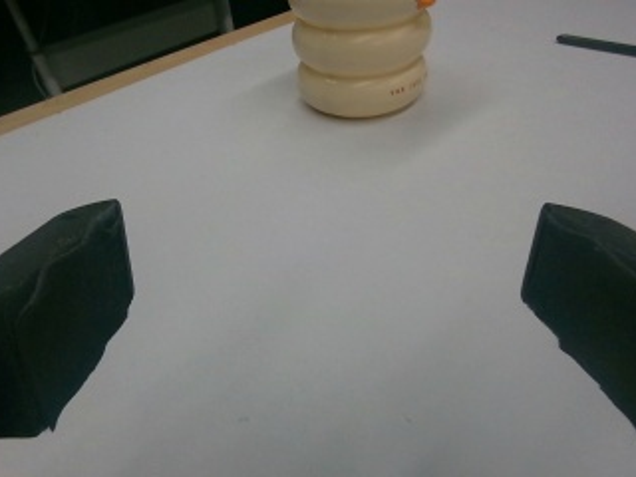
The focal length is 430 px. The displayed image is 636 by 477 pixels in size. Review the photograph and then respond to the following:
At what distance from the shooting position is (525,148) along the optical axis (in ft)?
0.957

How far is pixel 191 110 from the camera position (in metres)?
0.373

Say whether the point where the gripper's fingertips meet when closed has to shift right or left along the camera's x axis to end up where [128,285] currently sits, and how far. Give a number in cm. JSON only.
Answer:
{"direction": "left", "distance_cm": 3.8}

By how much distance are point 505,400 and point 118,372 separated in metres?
0.161

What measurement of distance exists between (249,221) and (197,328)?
78 millimetres

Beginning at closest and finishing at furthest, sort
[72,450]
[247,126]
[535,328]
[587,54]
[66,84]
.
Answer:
[72,450]
[535,328]
[247,126]
[587,54]
[66,84]

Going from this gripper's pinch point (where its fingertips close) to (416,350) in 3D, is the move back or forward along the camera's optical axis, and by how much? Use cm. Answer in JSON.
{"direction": "forward", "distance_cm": 7.8}

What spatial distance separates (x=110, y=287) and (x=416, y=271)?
0.541 feet

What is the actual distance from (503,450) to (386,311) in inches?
2.81

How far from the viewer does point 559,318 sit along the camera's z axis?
8.4cm

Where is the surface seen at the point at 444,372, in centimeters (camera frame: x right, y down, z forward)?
(5.1, 5.5, 17.8)

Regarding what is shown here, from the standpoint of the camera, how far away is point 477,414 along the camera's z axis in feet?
0.542

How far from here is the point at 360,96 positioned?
1.032 feet

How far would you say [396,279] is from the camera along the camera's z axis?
216 mm

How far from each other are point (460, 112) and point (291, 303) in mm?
216

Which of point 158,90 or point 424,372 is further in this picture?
point 158,90

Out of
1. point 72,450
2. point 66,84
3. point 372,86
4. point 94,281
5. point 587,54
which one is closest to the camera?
point 94,281

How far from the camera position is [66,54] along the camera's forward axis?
151.5cm

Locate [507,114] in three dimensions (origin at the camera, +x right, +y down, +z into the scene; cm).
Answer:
(14.0, -9.2, 32.5)

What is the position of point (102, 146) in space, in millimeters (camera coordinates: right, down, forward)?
(-173, -74, 338)

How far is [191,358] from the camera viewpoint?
0.621 ft

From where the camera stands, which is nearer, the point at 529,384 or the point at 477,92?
the point at 529,384

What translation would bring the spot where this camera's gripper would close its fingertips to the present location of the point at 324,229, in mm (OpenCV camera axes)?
(4, -1, 139)

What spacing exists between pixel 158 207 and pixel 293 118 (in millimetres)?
134

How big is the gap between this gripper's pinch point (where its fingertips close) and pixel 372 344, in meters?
0.099

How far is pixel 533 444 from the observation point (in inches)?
6.16

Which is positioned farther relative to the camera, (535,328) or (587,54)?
(587,54)
